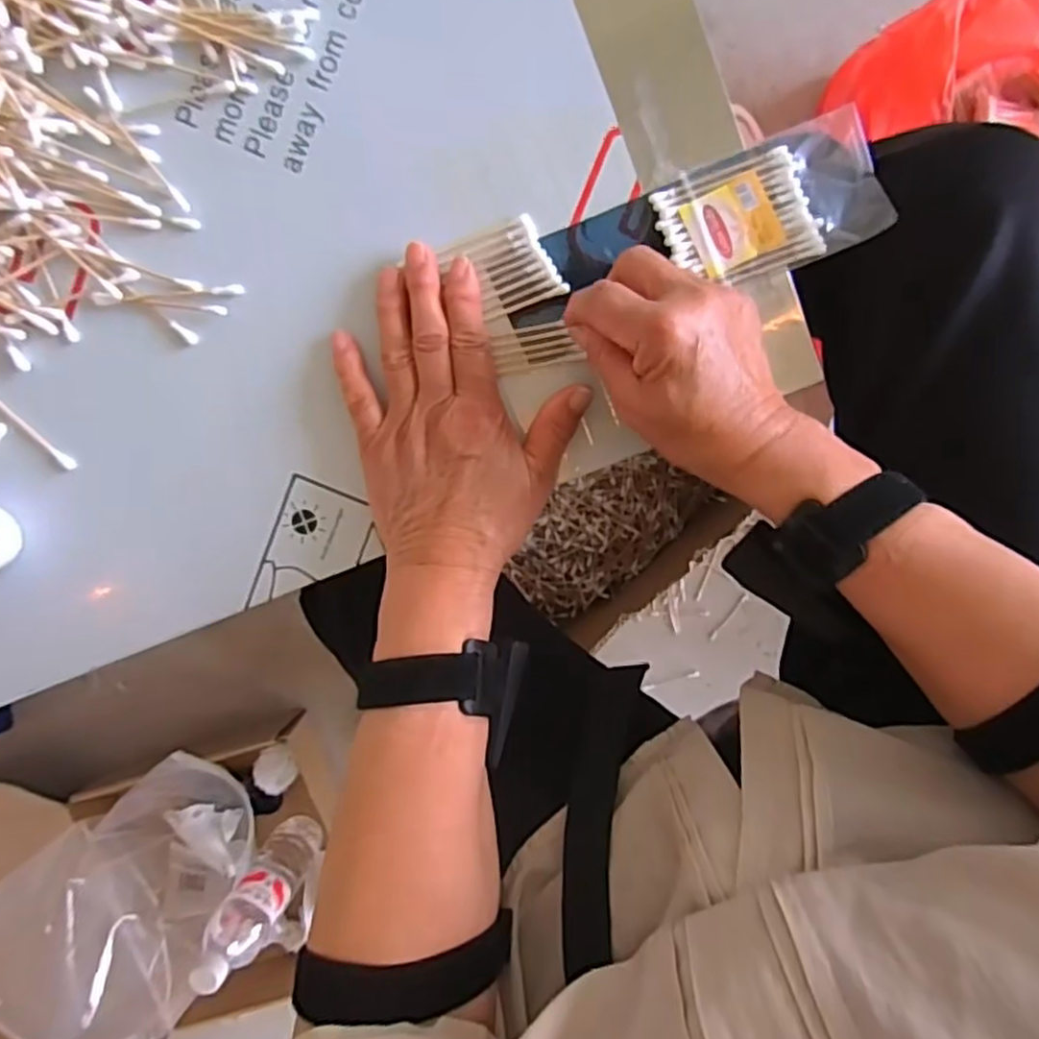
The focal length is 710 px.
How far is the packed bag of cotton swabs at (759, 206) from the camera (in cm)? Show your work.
Edge pixels: (665, 248), (873, 165)
Physical size ≈ 11.6 cm
Size in pixels = √((873 - 665)² + (248 - 165)²) = 224 px
Depth = focal length · physical size / size in pixels = 710 · 11.6 / 224 = 36.8 cm
